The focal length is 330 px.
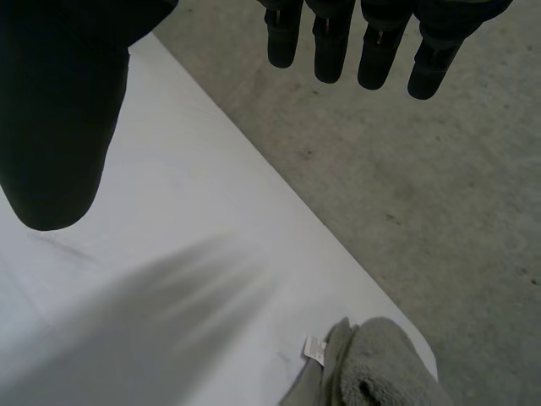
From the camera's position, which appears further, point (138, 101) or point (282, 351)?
point (138, 101)

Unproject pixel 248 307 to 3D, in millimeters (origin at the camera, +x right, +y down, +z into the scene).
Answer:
(-19, 106, 330)

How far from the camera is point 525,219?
54.8 centimetres

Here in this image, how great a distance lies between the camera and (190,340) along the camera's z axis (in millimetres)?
255

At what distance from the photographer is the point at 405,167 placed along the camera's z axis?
61.0 cm

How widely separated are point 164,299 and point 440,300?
547 mm

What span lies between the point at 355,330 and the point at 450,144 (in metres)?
0.375

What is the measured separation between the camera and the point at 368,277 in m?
0.645

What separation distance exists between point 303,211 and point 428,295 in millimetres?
283

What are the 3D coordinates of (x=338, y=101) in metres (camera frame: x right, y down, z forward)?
(0.137, -0.189, 0.641)

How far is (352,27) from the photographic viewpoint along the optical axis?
0.610 m

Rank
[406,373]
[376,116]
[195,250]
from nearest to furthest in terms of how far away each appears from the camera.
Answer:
[406,373], [195,250], [376,116]

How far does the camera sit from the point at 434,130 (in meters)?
0.584

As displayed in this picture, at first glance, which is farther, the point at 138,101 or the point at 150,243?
the point at 138,101

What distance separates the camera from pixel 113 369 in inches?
7.98

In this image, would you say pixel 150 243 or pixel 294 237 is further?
pixel 294 237

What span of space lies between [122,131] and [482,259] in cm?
60.9

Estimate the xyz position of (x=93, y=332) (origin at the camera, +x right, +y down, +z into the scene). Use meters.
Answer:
(-0.110, 0.084, 0.209)

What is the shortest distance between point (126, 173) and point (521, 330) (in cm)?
67.8

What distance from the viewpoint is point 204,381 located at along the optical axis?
9.44 inches

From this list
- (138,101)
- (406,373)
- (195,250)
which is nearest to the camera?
(406,373)

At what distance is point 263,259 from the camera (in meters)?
0.413

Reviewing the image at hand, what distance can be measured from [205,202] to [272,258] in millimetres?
112
